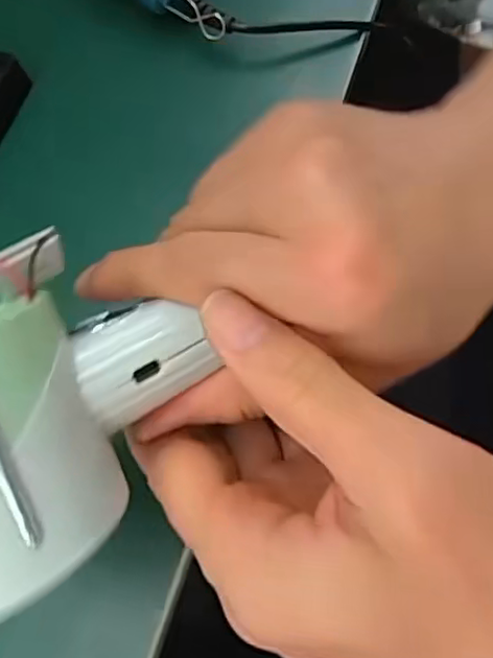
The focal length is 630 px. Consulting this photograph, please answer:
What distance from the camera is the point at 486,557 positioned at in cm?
15.0

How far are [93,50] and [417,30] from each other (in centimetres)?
53.4

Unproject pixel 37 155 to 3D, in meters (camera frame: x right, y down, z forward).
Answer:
(-0.117, -0.097, 0.340)

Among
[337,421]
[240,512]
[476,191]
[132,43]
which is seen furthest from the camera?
[132,43]

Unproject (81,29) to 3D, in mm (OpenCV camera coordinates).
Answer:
(-95, -171, 340)

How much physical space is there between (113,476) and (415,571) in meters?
0.076

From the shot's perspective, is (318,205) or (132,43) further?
(132,43)

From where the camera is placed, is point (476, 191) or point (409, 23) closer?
point (476, 191)

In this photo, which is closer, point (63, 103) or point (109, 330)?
point (109, 330)

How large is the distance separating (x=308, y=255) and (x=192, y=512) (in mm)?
79

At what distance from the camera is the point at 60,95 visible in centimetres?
33.8

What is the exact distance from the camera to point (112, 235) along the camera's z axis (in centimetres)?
35.9

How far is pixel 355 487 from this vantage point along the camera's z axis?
6.16 inches

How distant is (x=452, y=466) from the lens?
0.149 metres

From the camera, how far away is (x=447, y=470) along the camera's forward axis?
0.149 meters

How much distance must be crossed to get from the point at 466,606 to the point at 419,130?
139mm

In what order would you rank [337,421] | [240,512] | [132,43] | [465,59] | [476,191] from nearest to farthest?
[337,421] < [240,512] < [476,191] < [132,43] < [465,59]

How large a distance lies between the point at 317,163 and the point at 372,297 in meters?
0.037

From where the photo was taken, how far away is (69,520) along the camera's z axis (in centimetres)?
15.3

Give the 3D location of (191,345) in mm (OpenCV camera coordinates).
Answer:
(-16, 4, 183)

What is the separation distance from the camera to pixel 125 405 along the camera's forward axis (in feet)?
0.572

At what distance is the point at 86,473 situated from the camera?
160 millimetres

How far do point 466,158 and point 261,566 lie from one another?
14.2 centimetres
